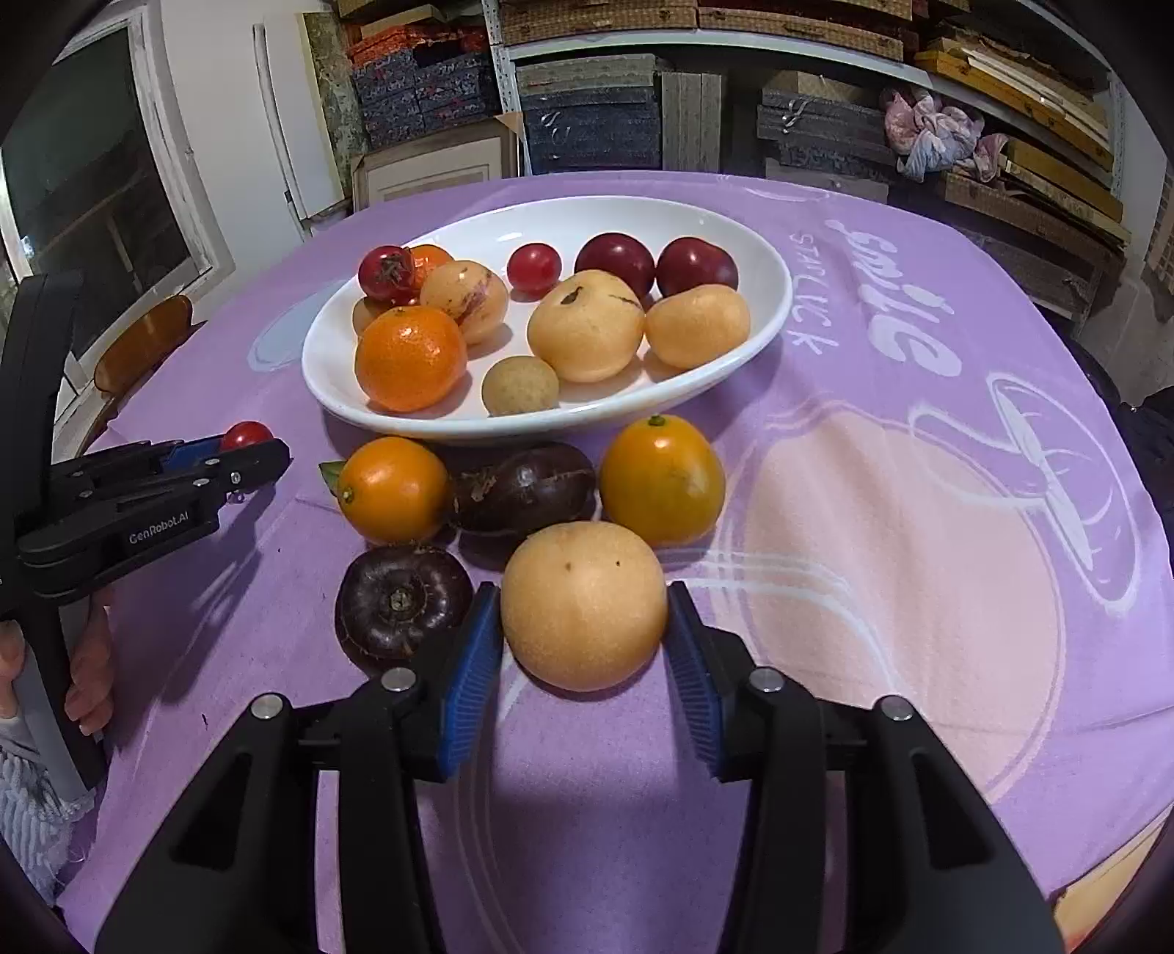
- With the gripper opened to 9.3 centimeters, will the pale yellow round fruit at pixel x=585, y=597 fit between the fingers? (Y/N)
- Y
